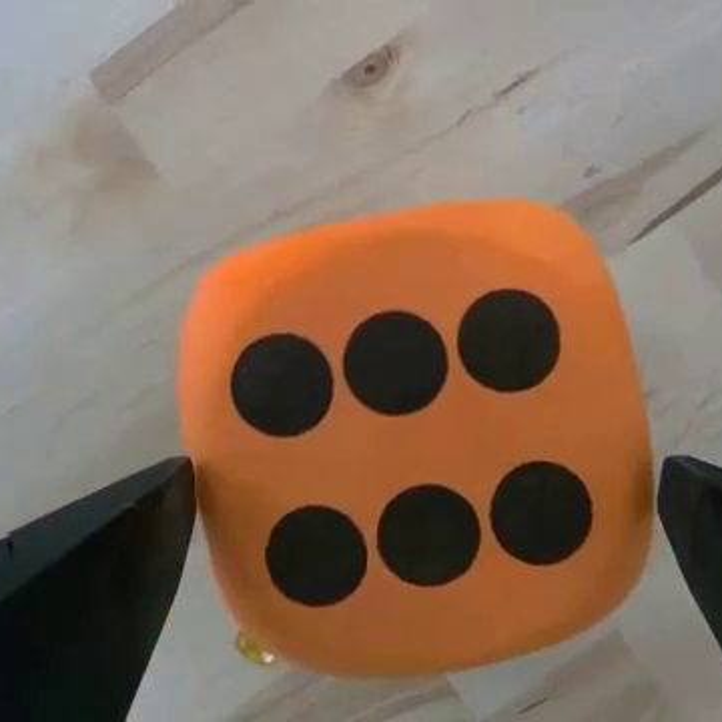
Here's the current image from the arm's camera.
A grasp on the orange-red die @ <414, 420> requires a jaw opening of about 7.5 centimeters.
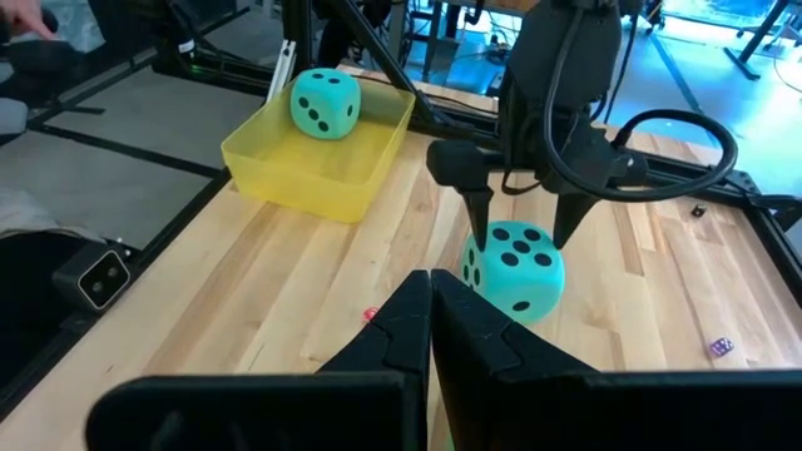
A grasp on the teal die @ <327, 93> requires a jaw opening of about 10.2 centimeters.
